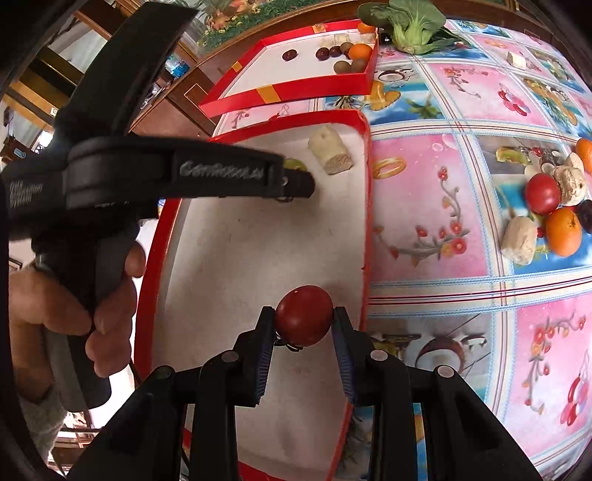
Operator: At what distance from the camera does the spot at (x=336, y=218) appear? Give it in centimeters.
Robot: 16.6 cm
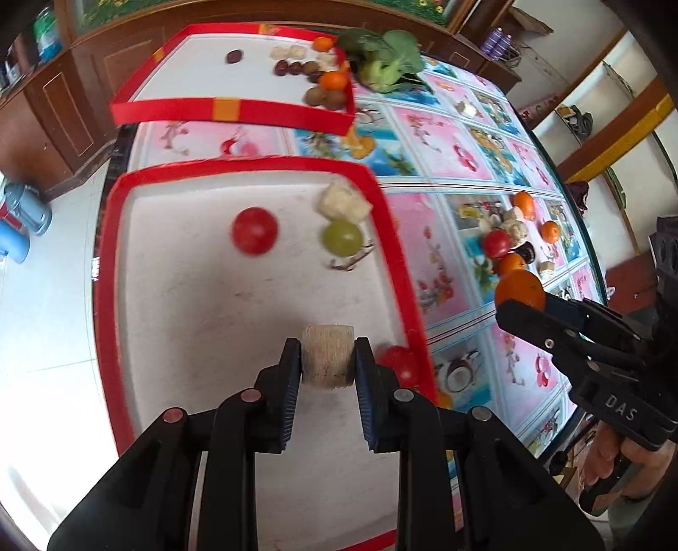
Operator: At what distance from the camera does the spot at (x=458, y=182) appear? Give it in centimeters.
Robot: 27.4 cm
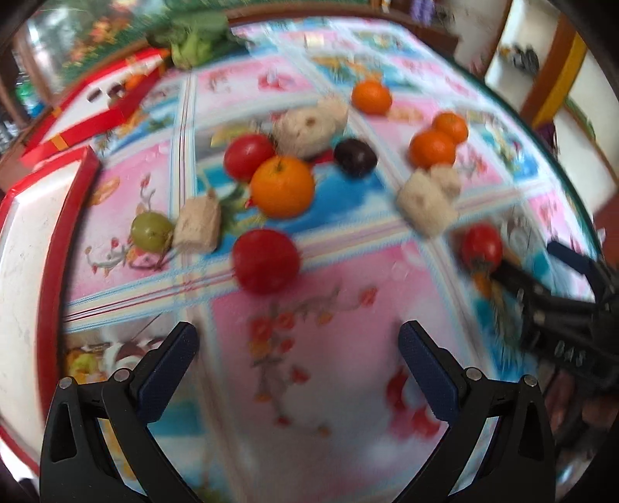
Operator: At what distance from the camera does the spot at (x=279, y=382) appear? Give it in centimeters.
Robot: 10.3 cm
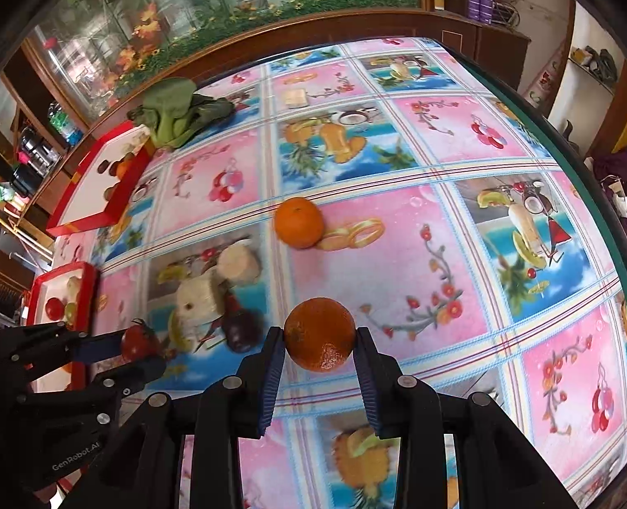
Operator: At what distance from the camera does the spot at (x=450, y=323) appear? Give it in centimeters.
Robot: 14.4 cm
